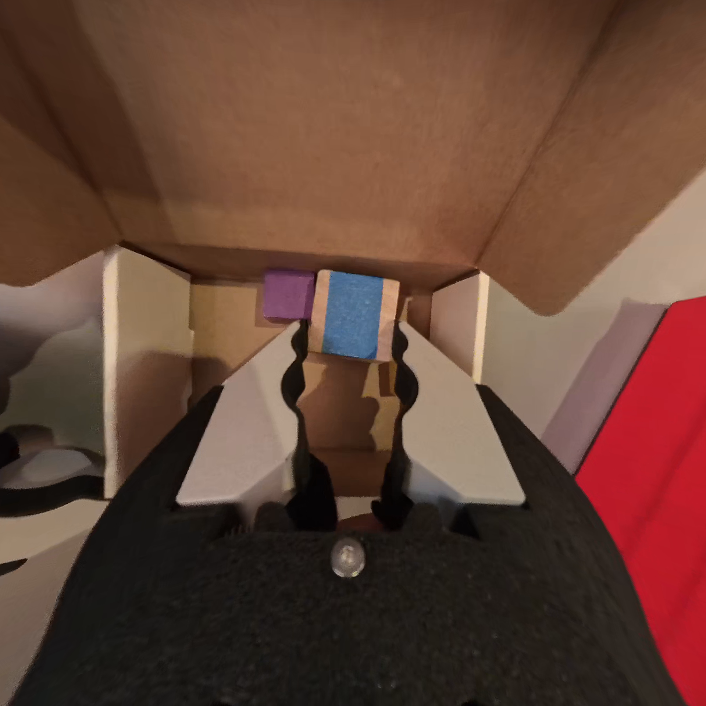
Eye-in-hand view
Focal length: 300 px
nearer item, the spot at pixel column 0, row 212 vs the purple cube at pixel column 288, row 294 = spot at pixel column 0, row 212
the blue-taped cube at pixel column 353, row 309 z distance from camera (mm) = 134
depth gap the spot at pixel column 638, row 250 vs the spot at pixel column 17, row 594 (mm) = 37
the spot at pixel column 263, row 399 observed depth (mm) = 87
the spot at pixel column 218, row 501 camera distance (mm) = 62
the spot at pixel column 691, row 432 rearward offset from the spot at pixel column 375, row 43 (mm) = 81
